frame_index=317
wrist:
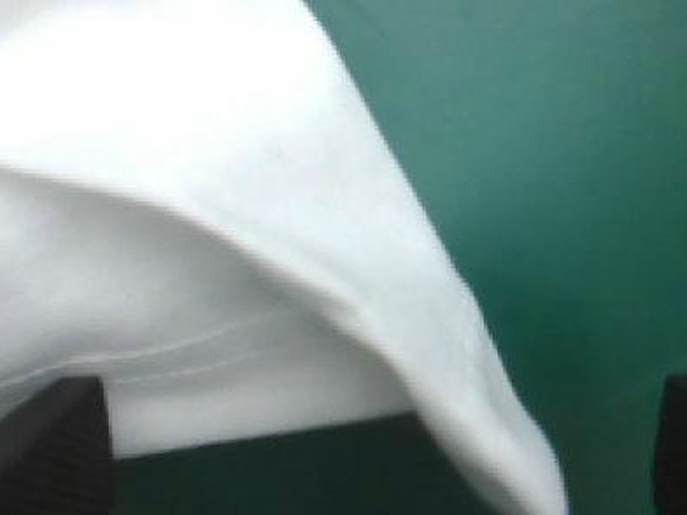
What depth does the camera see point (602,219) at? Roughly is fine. 14 cm
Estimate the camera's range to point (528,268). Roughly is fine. 14 cm
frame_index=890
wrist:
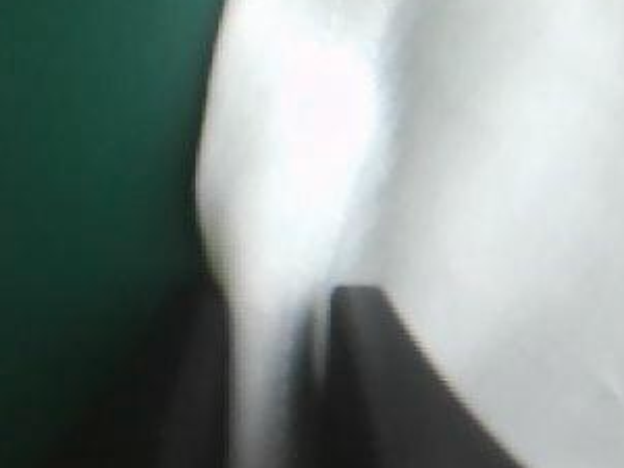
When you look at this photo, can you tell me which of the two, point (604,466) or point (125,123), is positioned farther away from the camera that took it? point (604,466)
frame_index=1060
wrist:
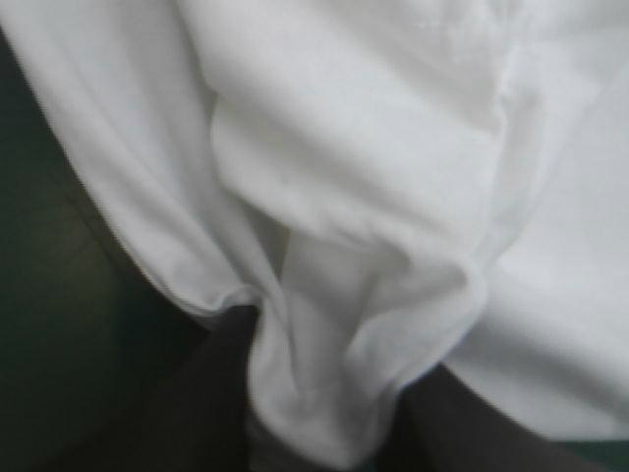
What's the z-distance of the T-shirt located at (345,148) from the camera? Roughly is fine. 11 cm
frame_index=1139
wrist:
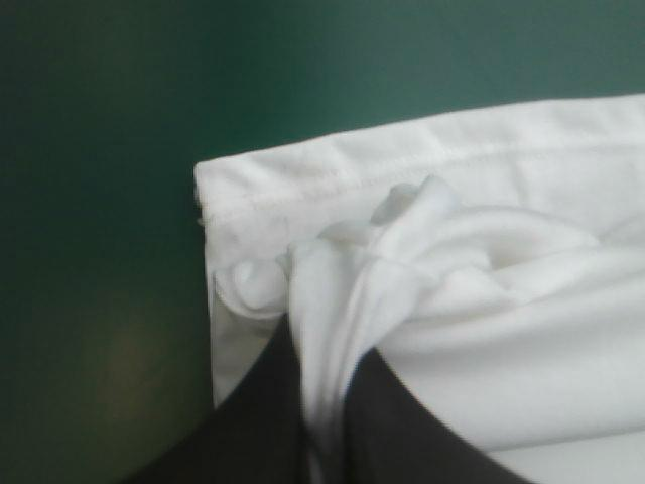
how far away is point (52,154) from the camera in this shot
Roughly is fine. 20 cm
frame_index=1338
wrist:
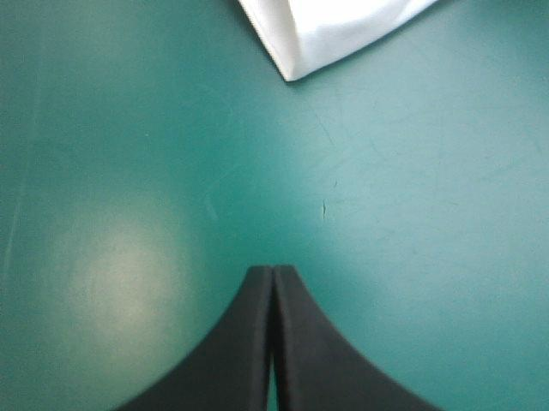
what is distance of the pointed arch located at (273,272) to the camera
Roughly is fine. 11 cm
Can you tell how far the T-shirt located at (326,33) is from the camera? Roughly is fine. 23 cm
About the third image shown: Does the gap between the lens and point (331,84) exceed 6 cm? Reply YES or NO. YES
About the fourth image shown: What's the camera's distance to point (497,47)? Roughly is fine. 20 cm
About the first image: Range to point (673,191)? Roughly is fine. 14 cm
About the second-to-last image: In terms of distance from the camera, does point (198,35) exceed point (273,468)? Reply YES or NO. YES
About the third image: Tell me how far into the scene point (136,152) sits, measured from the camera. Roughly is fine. 11 cm
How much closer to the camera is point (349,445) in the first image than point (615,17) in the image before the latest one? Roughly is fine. 6 cm
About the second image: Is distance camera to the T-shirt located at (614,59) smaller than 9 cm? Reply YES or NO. NO
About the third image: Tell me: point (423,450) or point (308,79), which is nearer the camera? point (423,450)
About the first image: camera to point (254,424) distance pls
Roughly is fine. 13 cm
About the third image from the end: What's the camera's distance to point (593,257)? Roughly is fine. 12 cm
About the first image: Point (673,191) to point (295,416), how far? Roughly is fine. 7 cm
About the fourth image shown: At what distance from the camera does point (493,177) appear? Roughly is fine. 18 cm
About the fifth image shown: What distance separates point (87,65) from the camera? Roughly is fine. 26 cm
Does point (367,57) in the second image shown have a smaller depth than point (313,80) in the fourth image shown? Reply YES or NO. YES
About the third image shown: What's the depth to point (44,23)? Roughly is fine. 11 cm
